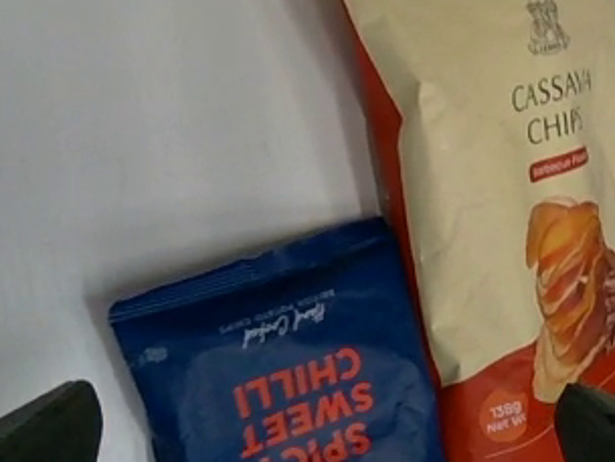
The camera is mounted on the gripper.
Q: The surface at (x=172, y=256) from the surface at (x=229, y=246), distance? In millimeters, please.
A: Estimated: 25 mm.
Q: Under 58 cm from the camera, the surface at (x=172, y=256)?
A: yep
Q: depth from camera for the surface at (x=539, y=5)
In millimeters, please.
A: 362 mm, roughly.
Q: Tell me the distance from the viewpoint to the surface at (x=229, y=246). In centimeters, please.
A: 32.7 cm, roughly.
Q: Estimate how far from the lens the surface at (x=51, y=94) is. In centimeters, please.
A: That's 29.5 cm.
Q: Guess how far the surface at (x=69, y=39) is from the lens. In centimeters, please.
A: Roughly 30.0 cm from the viewpoint.
